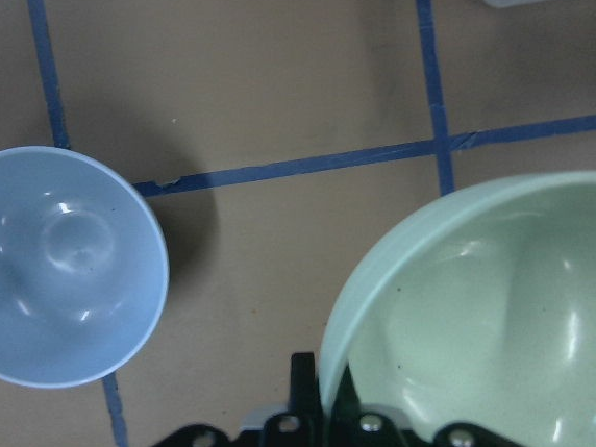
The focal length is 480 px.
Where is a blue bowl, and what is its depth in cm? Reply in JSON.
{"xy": [57, 256], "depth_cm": 32.1}
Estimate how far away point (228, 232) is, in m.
0.324
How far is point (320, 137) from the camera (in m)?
0.319
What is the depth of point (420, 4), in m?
0.312
